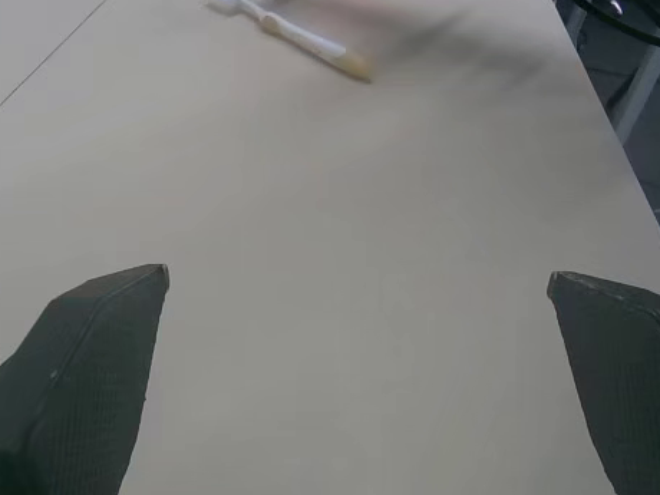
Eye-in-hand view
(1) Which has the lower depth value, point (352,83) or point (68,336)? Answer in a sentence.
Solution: Comparing point (352,83) with point (68,336), the nearer to the camera is point (68,336).
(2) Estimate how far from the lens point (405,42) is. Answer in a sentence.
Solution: From the lens, point (405,42) is about 0.436 metres away.
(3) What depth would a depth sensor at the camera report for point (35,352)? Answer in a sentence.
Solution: As far as I can tell, point (35,352) is 0.065 metres from the camera.
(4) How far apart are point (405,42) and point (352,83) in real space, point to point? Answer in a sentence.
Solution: The actual distance between point (405,42) and point (352,83) is close to 0.074 metres.
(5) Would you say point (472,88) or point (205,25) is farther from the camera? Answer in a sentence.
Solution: Of point (472,88) and point (205,25), the more distant from the viewpoint is point (205,25).
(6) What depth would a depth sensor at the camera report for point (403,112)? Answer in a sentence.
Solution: Point (403,112) sits 0.367 metres from the camera.
